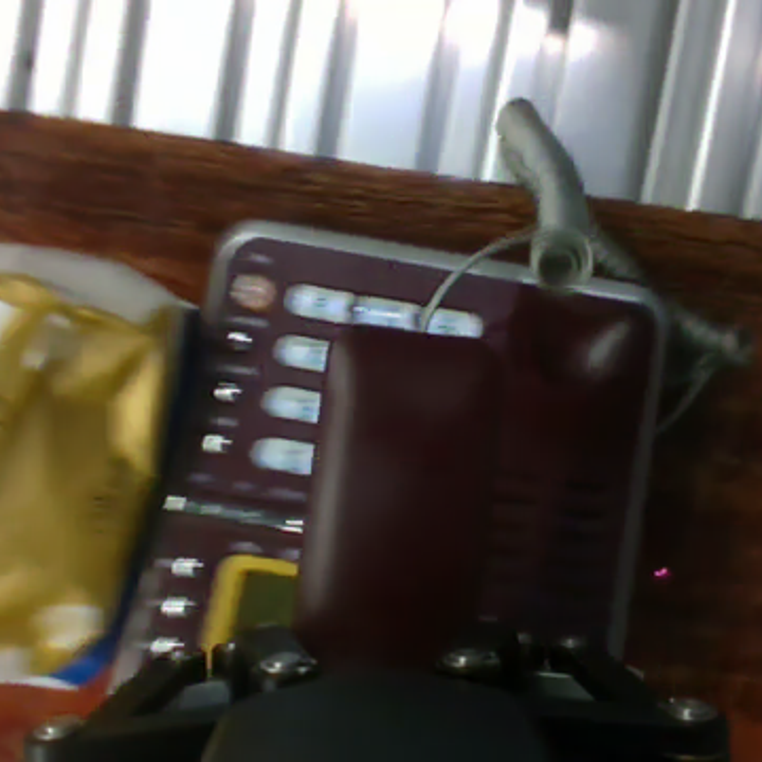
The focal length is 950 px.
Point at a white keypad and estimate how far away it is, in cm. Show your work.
Pixel: (314, 303)
Endpoints: (285, 298), (350, 308)
Size in pixels = √((350 − 285)² + (308 − 298)²) = 66 px
Physical size ≈ 2.3 cm
Distance = focal length × physical size / size in pixels = 950 × 2.3 / 66 = 33.1 cm
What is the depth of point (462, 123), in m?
0.368
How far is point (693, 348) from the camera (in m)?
0.357
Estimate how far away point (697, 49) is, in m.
0.365
